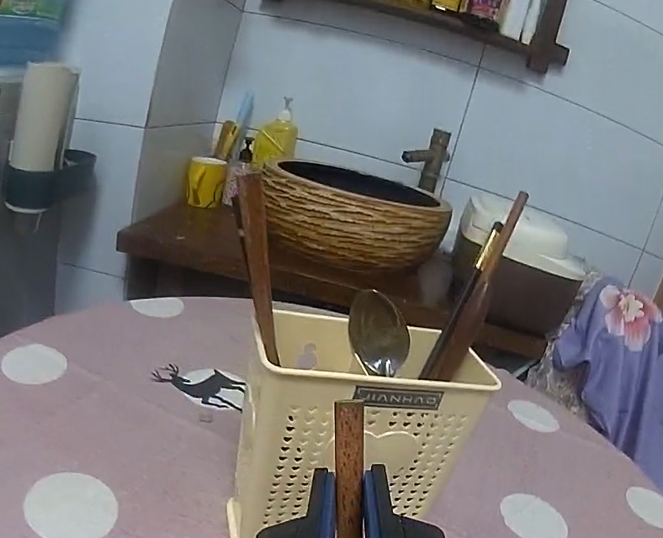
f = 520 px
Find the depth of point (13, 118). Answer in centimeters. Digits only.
67.3
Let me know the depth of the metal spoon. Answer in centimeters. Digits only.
31.0
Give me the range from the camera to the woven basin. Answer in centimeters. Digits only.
85.8
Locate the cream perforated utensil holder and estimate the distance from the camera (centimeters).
(415, 462), 29.6 cm
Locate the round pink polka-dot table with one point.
(29, 460)
